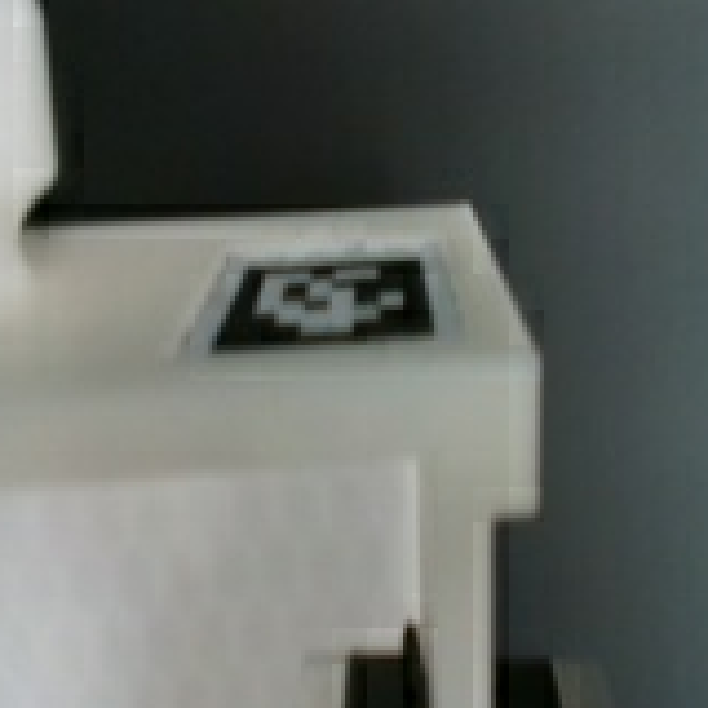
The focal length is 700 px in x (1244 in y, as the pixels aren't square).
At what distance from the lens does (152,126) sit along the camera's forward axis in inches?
4.40

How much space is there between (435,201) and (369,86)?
0.59 inches

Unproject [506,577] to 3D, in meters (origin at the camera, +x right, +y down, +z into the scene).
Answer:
(0.027, 0.022, 0.123)

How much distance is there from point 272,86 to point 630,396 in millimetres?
68

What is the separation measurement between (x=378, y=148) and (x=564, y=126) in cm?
3.0

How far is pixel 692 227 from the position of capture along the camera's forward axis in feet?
0.373

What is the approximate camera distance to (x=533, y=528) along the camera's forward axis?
12.2 cm

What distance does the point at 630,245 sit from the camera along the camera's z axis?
114mm

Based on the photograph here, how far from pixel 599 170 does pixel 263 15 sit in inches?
2.19

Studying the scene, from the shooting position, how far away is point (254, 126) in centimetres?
11.2

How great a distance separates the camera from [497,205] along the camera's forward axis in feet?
0.371

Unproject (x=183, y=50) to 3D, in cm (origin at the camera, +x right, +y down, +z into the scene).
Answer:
(-2.6, -2.6, 11.0)

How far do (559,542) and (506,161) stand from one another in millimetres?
40

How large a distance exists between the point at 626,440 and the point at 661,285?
0.054 feet

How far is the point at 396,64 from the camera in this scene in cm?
11.0

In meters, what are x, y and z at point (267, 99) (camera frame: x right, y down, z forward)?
(-0.014, -0.023, 0.112)

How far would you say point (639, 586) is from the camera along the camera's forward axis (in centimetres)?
12.5

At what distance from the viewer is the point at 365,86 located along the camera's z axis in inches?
4.36
